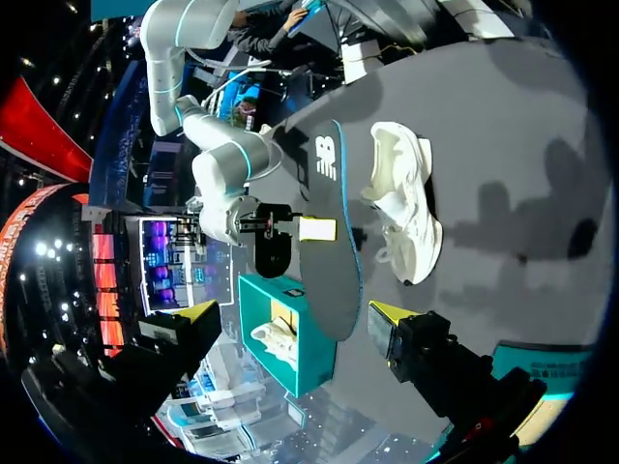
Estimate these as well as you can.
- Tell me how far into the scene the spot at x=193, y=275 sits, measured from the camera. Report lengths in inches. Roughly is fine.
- 205 inches
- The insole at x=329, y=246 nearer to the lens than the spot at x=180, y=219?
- Yep
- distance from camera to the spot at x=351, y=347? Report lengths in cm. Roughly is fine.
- 47 centimeters
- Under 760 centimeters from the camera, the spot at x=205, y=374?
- Yep
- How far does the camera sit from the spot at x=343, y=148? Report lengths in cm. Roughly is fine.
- 20 centimeters
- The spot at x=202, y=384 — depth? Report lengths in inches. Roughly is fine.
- 142 inches
